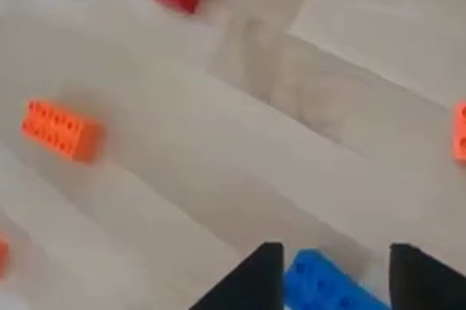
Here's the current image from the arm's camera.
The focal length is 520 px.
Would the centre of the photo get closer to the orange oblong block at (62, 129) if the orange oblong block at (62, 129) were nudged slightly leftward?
no
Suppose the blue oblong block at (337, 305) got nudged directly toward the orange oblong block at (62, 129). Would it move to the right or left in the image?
left
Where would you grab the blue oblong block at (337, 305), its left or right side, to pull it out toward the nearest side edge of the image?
right
